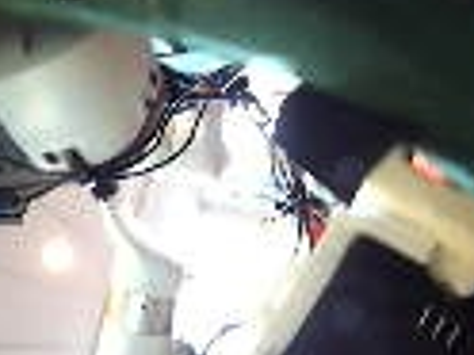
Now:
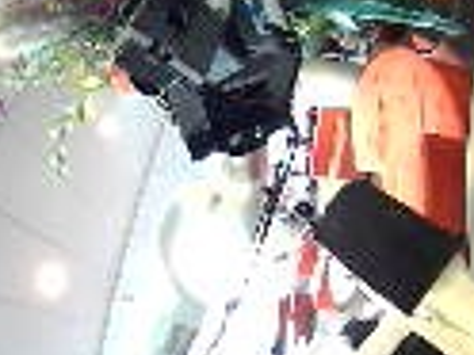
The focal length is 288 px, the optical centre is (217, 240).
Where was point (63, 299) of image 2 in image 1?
[64, 274]
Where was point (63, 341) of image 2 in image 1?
[62, 316]
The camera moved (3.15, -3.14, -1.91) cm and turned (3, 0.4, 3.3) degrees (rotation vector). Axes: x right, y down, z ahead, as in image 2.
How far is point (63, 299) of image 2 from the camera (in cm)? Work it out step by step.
In image 1: (64, 274)
Lens distortion: too large to triangulate
Depth by eye ≈ 242.3 cm
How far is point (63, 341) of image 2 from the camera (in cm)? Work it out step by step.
In image 1: (62, 316)
Lens distortion: too large to triangulate
Depth by eye ≈ 245.0 cm
